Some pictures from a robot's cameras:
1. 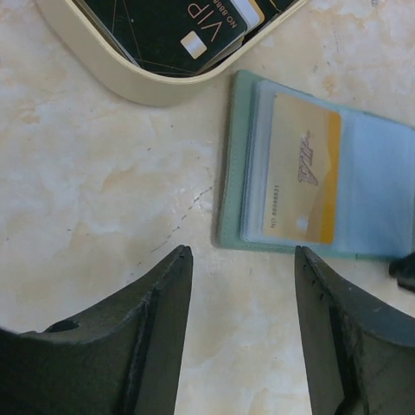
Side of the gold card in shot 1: right.
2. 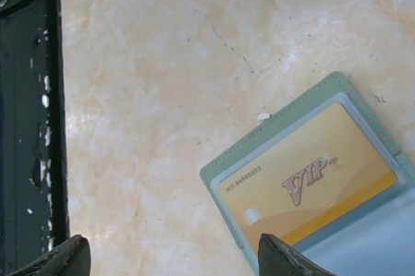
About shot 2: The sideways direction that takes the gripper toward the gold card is right.
